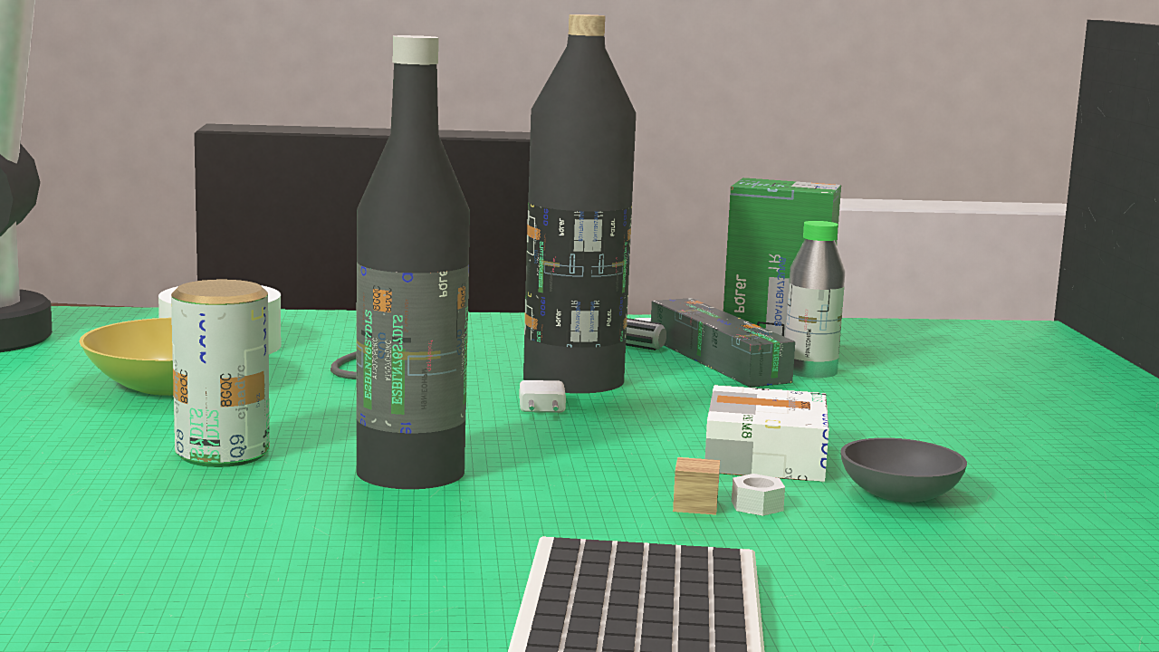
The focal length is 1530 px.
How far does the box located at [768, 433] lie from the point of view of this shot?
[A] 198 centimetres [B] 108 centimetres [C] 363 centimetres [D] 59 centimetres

B

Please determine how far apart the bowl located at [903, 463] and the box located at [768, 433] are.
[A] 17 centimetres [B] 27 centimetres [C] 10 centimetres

C

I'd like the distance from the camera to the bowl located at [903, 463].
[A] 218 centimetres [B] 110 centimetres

B

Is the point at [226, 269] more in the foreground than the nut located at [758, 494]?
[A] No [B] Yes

A

